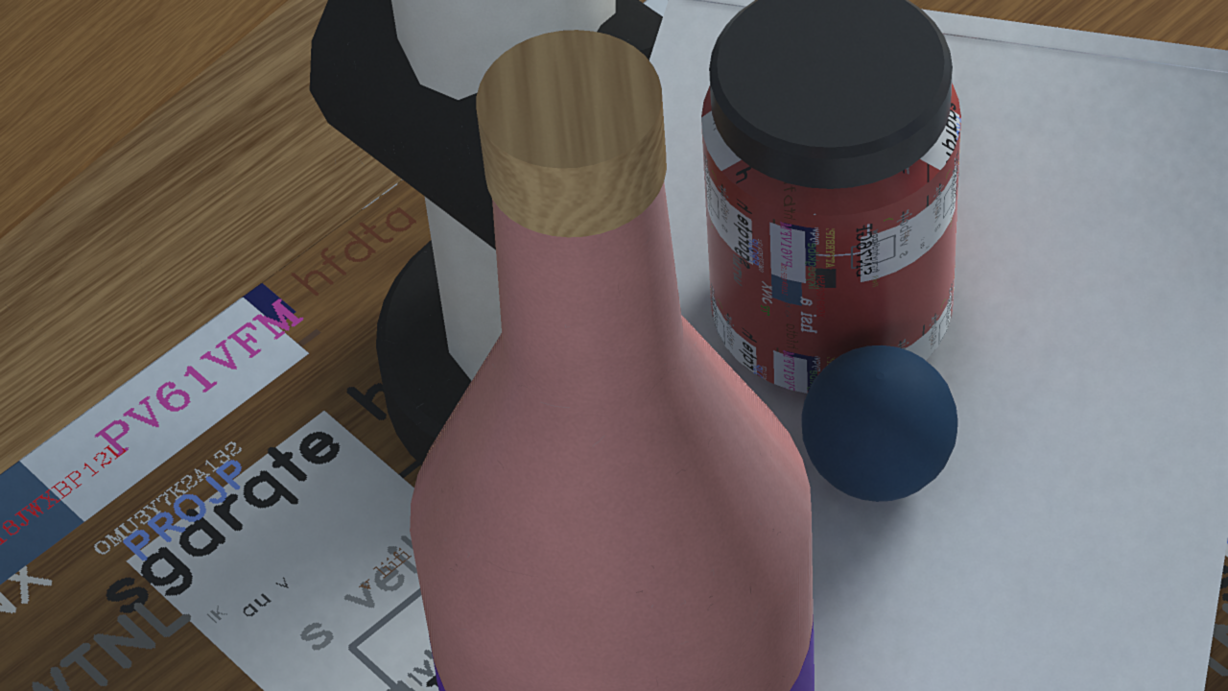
<question>how far away is the jar at <830, 183> from the bottle at <603, 426>
(in centimeters) Roughly is fine.</question>
<answer>24 cm</answer>
<question>Report the depth value at the bottle at <603, 426>. (in centimeters) Roughly is fine.</question>
<answer>56 cm</answer>
<question>Using depth, how far is the surface at <19, 9> from the ball at <879, 423>? (in centimeters) Roughly is fine.</question>
<answer>172 cm</answer>
<question>Tell me how far it is between the surface at <137, 16> and the surface at <673, 101>. (in centimeters) Roughly is fine.</question>
<answer>154 cm</answer>
